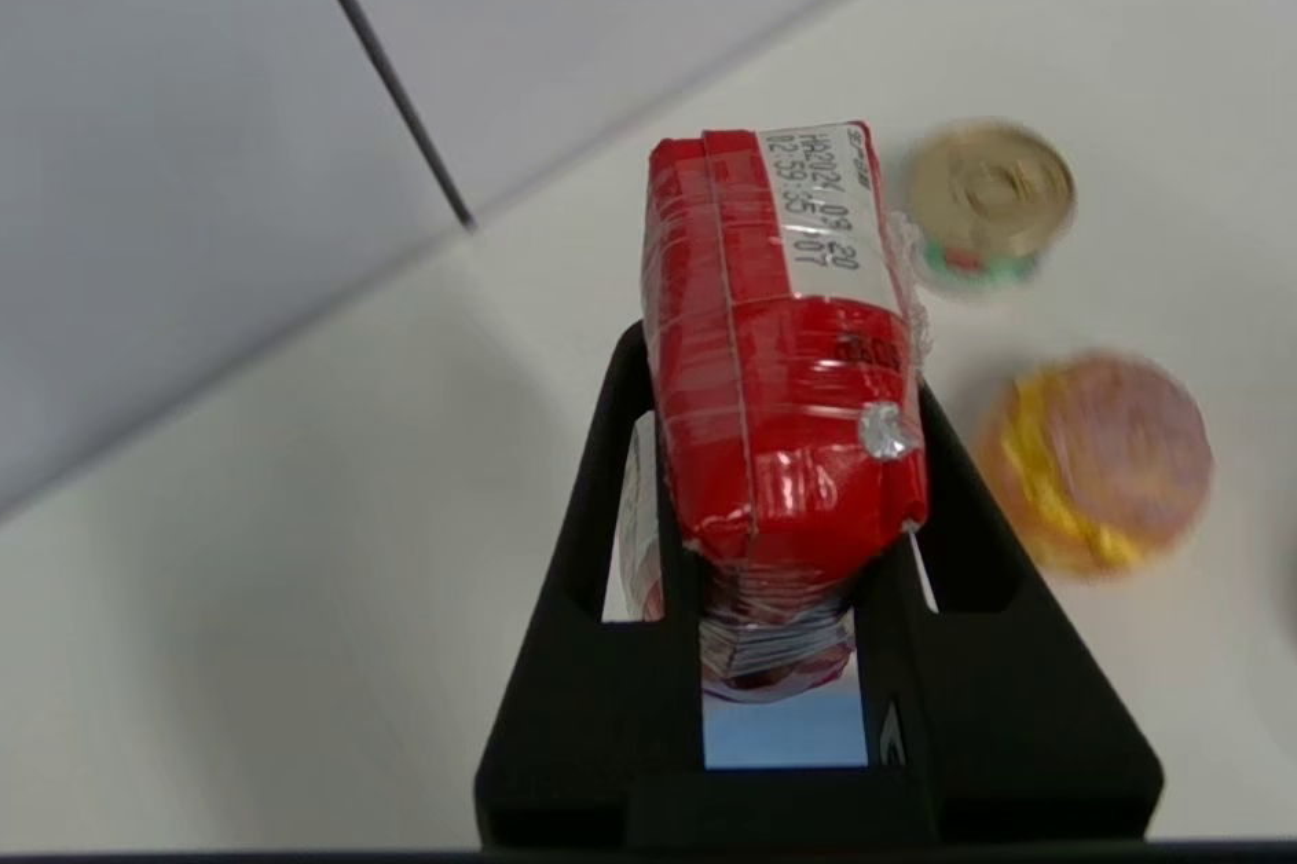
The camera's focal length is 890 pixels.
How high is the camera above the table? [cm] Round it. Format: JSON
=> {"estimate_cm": 32}
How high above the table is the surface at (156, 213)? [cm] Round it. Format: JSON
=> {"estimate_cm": 8}
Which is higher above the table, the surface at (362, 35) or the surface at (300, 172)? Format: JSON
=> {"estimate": "surface at (362, 35)"}
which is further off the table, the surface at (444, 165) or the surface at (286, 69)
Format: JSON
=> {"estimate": "surface at (286, 69)"}
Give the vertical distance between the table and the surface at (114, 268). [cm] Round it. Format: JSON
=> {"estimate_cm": 7}
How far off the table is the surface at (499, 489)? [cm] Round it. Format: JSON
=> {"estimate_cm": 0}
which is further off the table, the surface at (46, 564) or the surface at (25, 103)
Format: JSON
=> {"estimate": "surface at (25, 103)"}
